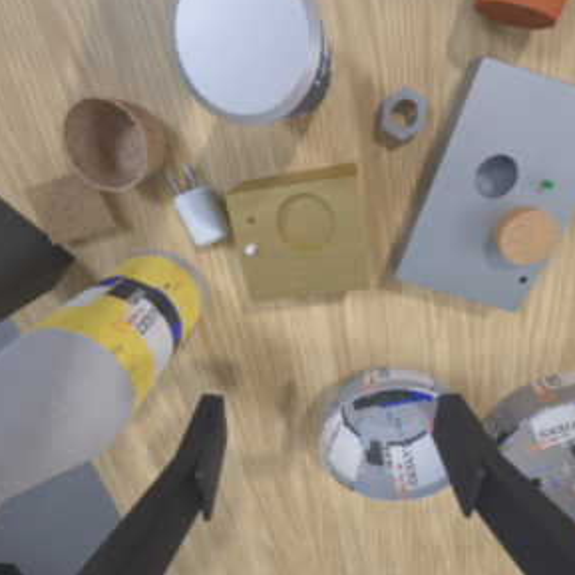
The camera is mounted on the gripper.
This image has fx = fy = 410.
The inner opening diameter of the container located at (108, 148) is 5 cm.
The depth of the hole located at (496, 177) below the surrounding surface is 2 cm.
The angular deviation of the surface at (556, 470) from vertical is 90°.
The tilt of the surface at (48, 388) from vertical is 27°.
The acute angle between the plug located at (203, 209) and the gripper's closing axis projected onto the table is 67°.
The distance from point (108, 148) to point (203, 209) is 8 cm.
